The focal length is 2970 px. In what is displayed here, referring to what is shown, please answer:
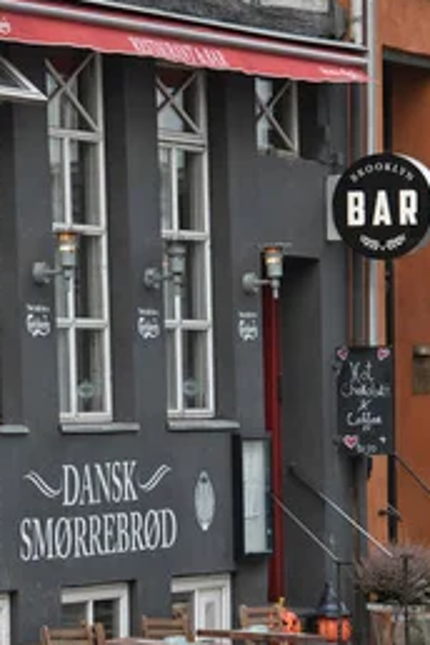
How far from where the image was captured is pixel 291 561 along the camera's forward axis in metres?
21.0

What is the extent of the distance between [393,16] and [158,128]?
291cm

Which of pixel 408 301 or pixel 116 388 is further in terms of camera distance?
pixel 408 301

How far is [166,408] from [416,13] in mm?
4246

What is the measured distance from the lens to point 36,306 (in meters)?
18.1

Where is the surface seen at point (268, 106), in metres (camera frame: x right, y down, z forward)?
(0.37, -1.50, 20.73)

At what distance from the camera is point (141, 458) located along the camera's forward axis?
18.9 metres

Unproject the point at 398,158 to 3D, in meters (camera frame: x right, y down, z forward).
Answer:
(1.26, -1.13, 20.60)

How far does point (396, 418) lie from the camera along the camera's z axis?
22426 mm

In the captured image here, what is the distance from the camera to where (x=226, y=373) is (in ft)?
65.6

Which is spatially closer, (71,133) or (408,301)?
(71,133)

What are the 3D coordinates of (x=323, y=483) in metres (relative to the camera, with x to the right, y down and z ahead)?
(0.77, 1.14, 20.95)

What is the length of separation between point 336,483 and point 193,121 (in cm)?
288

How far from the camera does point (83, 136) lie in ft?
61.5

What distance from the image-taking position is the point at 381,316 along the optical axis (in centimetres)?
2159

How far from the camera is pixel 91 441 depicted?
18.5m

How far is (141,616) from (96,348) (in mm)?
1737

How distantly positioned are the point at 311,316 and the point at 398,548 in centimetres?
175

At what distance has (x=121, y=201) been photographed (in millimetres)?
18949

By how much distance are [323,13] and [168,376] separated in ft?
10.2
